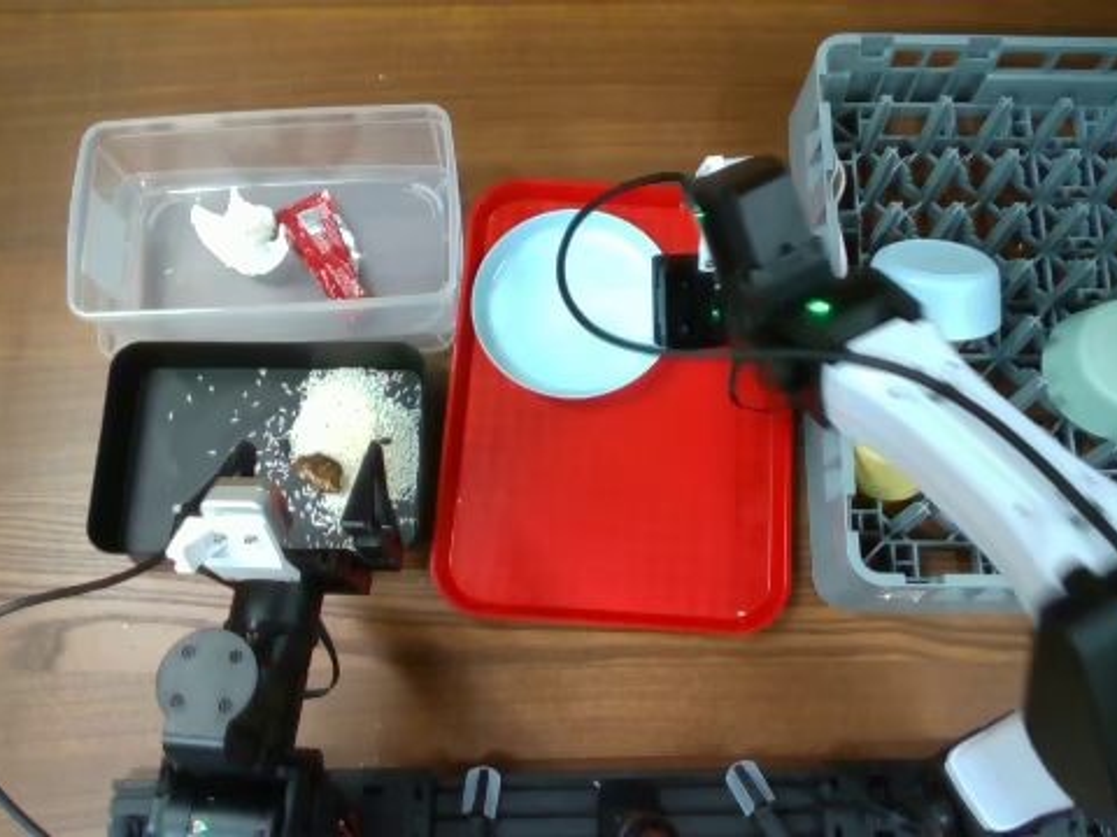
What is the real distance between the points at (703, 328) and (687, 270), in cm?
4.3
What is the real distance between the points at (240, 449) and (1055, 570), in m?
0.538
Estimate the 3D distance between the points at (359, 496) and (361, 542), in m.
0.031
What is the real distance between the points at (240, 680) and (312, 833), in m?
0.176
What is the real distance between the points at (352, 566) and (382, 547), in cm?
3.6
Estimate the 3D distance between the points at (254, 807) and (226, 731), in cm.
7.8
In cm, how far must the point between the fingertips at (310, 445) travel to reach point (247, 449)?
4.8
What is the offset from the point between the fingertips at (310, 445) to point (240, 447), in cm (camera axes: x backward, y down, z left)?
0.3, 0.2, 4.9
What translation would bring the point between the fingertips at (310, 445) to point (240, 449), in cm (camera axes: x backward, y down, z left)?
0.3, 0.3, 4.9
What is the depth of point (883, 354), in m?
0.551
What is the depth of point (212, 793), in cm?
63.4
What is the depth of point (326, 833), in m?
0.717
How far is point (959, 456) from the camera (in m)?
0.497
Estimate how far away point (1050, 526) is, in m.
0.458
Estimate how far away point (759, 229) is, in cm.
61.6
